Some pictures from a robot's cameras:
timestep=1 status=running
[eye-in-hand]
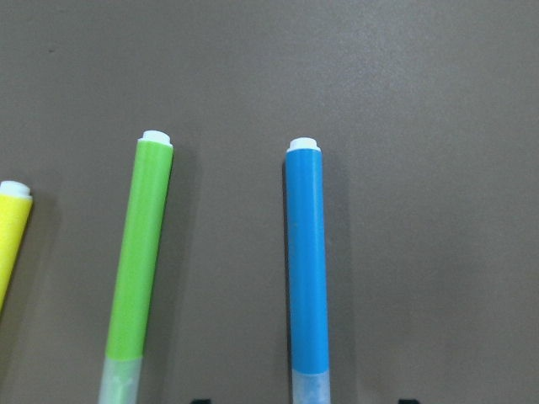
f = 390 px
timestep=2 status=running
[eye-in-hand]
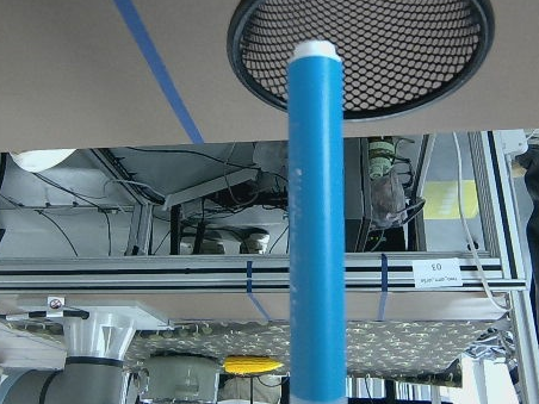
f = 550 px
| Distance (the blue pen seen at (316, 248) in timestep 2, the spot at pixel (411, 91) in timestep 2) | 110 millimeters |
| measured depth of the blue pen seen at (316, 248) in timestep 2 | 139 millimeters |
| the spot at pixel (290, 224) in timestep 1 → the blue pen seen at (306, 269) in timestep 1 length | 20 millimeters |
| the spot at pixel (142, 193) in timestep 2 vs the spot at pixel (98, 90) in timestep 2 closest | the spot at pixel (98, 90) in timestep 2 |
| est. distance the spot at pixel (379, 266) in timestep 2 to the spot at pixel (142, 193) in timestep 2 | 1588 millimeters |
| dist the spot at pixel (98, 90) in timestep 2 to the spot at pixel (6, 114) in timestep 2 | 87 millimeters |
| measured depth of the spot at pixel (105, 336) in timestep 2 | 1154 millimeters |
